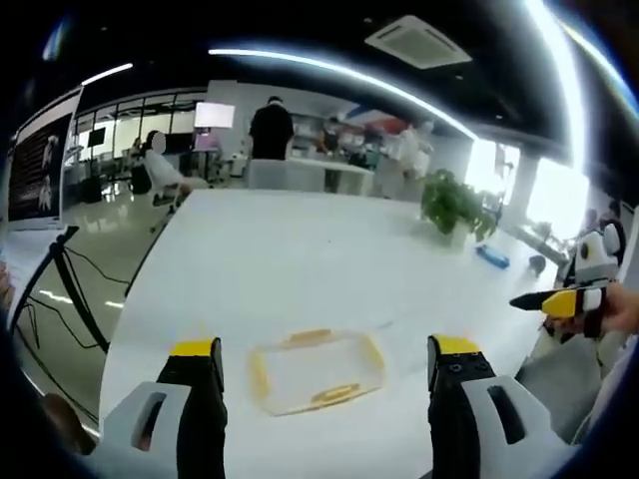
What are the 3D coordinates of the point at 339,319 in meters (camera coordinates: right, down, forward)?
(0.025, 0.139, 0.350)

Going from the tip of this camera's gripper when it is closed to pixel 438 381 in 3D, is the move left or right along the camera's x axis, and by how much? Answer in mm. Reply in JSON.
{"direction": "right", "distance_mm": 49}

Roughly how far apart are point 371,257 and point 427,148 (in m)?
1.428

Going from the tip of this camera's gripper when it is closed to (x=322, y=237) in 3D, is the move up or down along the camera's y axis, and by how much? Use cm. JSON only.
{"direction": "up", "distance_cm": 5.9}

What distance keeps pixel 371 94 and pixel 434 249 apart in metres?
5.375

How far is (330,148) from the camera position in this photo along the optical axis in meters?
4.178

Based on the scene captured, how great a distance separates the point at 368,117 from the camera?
487.5 cm

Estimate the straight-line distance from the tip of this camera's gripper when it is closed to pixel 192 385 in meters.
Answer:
0.085

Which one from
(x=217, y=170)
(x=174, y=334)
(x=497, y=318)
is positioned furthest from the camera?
(x=217, y=170)

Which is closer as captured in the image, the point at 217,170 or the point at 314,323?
the point at 314,323

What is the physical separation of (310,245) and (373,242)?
222 millimetres

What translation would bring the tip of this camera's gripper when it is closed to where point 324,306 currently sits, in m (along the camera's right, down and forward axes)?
(0.002, 0.072, 0.249)

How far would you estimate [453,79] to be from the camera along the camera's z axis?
96.59 inches

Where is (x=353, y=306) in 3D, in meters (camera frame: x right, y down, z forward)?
(0.054, 0.128, 0.386)

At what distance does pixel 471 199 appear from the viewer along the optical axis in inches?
27.76

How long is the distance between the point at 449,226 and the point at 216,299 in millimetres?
853

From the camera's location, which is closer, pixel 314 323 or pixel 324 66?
pixel 314 323

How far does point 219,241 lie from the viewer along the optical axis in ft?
1.691

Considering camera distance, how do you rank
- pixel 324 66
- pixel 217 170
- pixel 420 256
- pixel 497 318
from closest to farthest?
pixel 497 318, pixel 420 256, pixel 324 66, pixel 217 170

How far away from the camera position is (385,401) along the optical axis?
210mm

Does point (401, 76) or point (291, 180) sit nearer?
point (291, 180)

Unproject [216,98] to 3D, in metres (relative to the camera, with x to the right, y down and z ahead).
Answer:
(-2.459, -3.185, 3.494)

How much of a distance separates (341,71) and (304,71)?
122.4 centimetres

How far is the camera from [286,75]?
3.655 m

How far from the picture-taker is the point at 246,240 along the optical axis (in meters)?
0.546

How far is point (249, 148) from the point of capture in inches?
88.50

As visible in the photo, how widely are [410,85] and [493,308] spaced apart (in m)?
4.618
